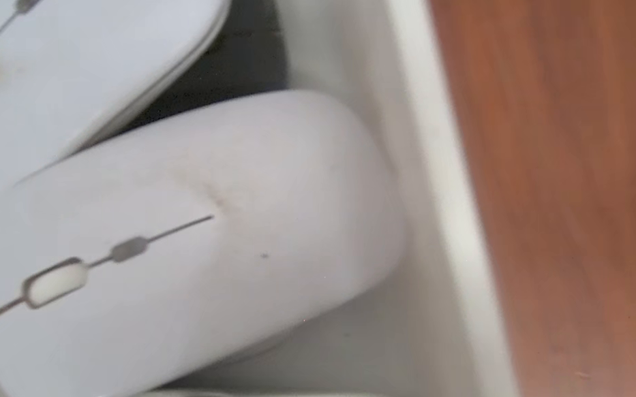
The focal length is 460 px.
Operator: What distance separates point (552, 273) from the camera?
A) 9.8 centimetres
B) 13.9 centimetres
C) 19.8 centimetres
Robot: B
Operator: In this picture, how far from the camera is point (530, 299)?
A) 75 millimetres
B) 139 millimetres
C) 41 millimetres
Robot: B
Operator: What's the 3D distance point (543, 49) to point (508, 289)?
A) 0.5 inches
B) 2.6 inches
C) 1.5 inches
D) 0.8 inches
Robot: B
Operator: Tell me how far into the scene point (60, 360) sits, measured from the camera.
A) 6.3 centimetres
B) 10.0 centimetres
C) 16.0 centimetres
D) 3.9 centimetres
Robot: B
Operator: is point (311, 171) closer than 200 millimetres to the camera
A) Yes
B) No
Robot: A
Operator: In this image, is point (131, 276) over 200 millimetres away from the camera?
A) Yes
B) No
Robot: B
